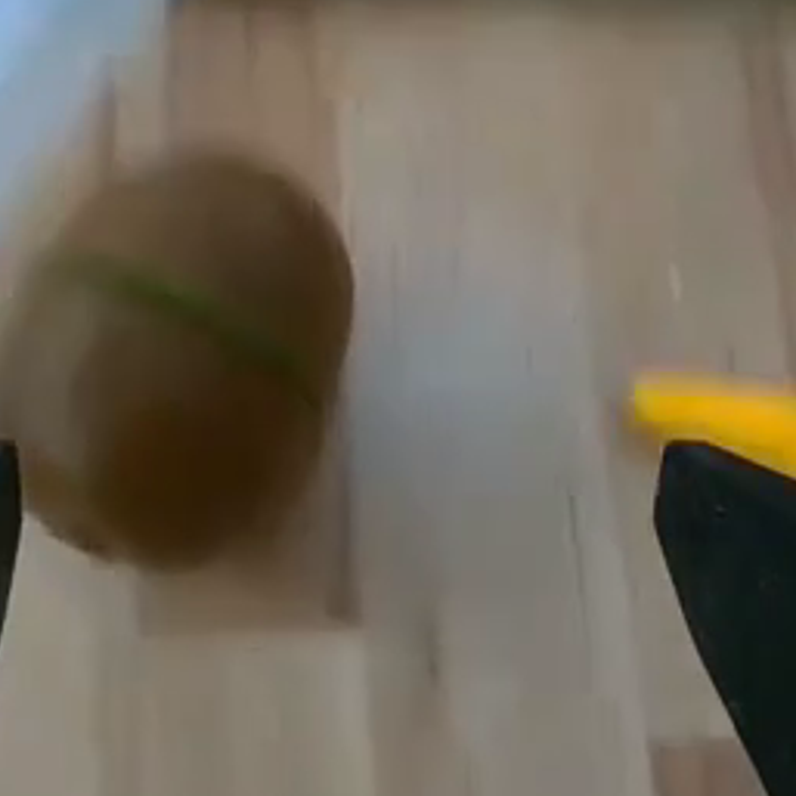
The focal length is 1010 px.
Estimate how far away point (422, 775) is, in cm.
16.1
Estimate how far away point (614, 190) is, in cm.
18.9
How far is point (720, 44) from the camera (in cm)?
19.7
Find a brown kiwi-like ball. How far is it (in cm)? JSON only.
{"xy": [178, 398], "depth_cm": 14.0}
